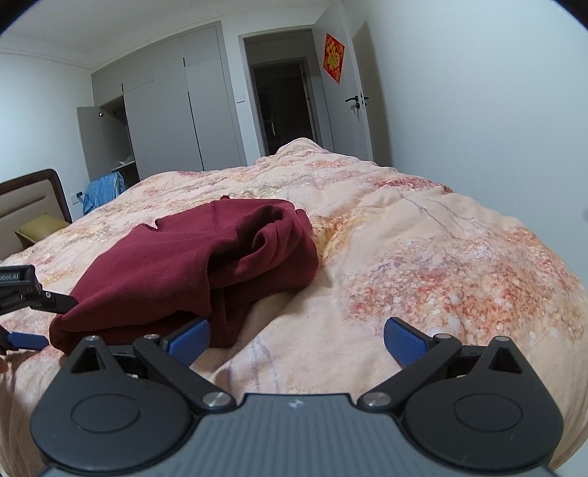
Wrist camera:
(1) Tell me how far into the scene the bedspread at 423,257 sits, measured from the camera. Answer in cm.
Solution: I'd estimate 20 centimeters.
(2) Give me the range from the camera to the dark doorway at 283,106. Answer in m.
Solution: About 3.91 meters from the camera.
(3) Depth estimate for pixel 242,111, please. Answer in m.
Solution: The depth is 2.57 meters.
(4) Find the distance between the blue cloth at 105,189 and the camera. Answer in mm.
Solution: About 2248 millimeters.
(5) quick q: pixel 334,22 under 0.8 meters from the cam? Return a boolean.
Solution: False
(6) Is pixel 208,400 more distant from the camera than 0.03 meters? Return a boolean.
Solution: True
